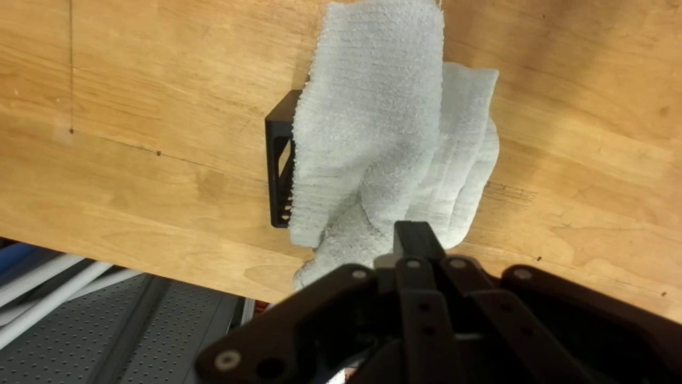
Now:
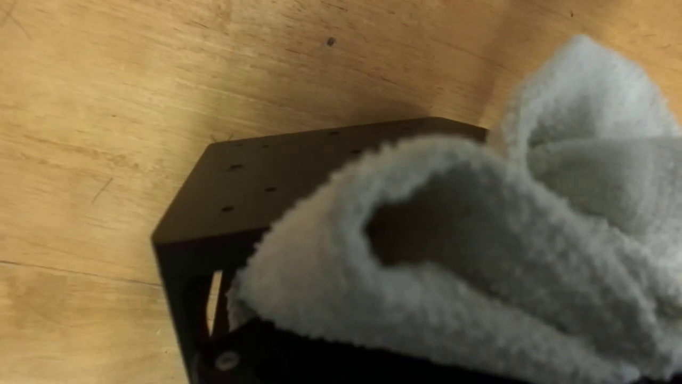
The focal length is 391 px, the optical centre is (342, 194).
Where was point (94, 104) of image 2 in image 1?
[243, 78]
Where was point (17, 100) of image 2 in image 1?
[207, 76]
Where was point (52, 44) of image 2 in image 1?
[225, 45]
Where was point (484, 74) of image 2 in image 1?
[476, 59]
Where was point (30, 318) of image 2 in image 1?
[205, 195]
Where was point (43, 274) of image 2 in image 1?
[213, 171]
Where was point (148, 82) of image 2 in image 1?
[271, 66]
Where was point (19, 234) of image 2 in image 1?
[203, 148]
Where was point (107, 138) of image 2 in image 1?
[249, 97]
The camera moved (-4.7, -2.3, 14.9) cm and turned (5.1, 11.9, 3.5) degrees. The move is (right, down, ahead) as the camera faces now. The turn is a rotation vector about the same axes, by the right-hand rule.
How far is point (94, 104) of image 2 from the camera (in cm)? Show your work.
In image 1: (243, 78)
Lens distortion: small
Without the rotation = (243, 78) rotated by (-5.1, -11.9, -3.5) degrees = (147, 117)
Parallax in x = 147 - 94 = 53 px
Pixels from centre = 147 - 342 = -195 px
Depth = (focal length * move right - pixels from centre * move ahead) / parallax = (391 * (-4.7) - (-195) * 14.9) / 53 = (-1837.7 - (-2905.5)) / 53 = 1067.8 / 53 = 20.1 cm
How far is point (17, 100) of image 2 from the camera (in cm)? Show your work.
In image 1: (207, 76)
Lens distortion: small
Without the rotation = (207, 76) rotated by (-5.1, -11.9, -3.5) degrees = (105, 115)
Parallax in x = 105 - 17 = 88 px
Pixels from centre = 105 - 342 = -237 px
Depth = (focal length * move right - pixels from centre * move ahead) / parallax = (391 * (-4.7) - (-237) * 14.9) / 88 = (-1837.7 - (-3531.3)) / 88 = 1693.6 / 88 = 19.2 cm
